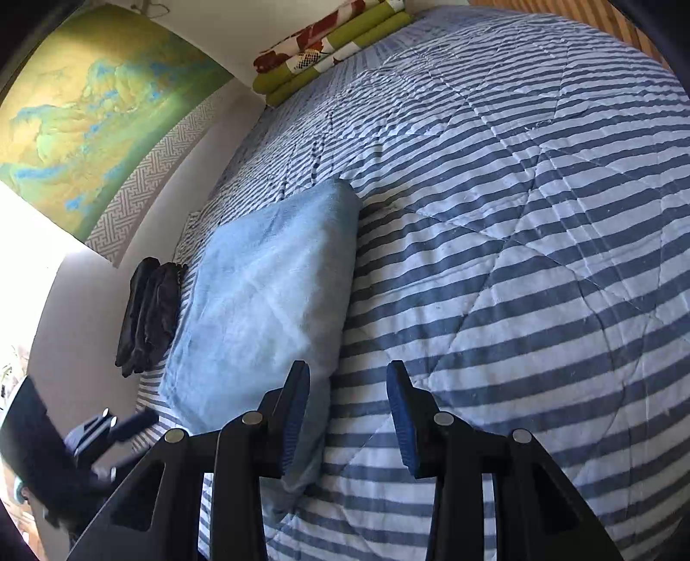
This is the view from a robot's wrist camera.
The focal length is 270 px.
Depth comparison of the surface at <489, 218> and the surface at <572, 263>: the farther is the surface at <489, 218>.
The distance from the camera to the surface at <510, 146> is 0.148 m.
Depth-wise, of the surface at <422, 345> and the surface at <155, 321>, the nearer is the surface at <422, 345>.
